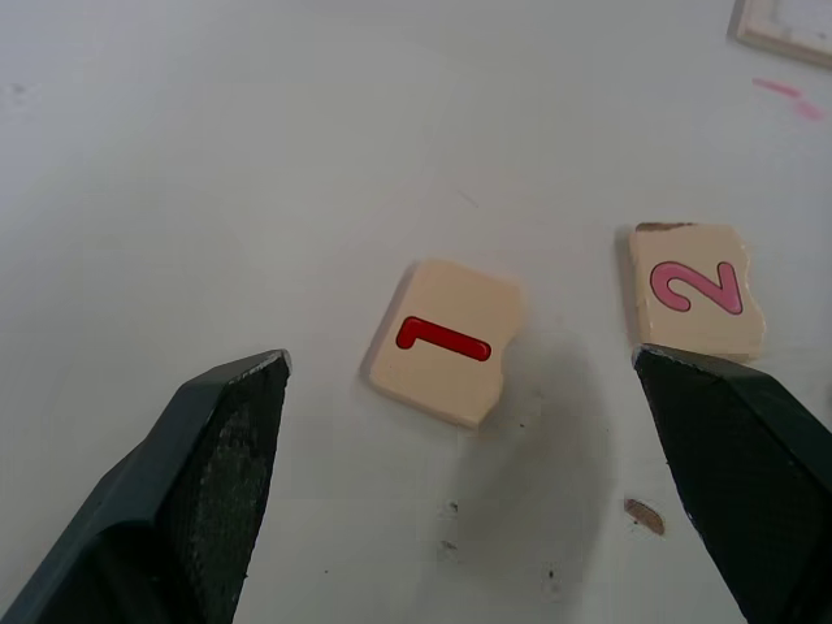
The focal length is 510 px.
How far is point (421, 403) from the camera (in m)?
0.112
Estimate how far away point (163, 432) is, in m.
0.065
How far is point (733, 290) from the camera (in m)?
0.125
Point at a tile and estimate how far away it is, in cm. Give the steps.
Pixel: (697, 306)
Edge pixels: (636, 292), (749, 292)
Apparent span = 749 - 636 = 113 px
True span ≈ 2.8 cm
Depth = focal length * true span / apparent span = 510 * 2.8 / 113 = 12.6 cm
